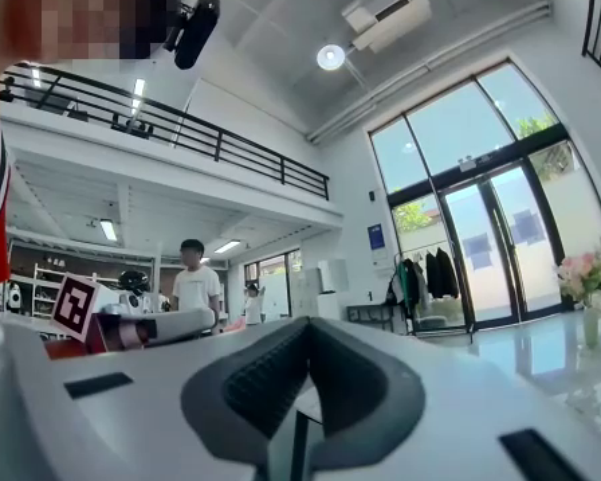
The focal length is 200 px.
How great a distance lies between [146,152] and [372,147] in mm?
4102

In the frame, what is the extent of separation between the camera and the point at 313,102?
454.0 centimetres

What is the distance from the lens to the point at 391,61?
3.160 m

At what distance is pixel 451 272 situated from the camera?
2563mm

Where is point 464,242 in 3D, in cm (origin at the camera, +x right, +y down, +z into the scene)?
(267.1, 10.2, 274.8)

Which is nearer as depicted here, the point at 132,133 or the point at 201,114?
the point at 132,133

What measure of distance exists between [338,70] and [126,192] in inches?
190.72

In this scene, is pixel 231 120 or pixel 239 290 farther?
pixel 239 290

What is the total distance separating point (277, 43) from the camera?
3.073m

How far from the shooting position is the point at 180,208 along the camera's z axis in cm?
312.5

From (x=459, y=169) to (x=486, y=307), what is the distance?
231.6 cm

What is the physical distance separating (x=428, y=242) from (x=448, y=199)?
834mm

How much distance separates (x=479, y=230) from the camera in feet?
8.477

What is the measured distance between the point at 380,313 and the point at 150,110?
5.138 metres

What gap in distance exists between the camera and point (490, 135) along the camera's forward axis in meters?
2.358

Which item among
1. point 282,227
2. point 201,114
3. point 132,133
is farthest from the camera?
point 282,227

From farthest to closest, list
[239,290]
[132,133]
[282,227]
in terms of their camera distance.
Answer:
[239,290], [282,227], [132,133]

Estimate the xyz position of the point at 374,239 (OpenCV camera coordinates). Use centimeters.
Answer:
(137.6, 0.5, 361.4)

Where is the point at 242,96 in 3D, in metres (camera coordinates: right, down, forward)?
(-1.309, -3.074, 3.650)

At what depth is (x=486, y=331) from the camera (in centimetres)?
232.0

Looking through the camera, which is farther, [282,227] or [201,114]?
[282,227]

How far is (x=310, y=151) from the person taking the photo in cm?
454.3

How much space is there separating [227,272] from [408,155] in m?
6.707
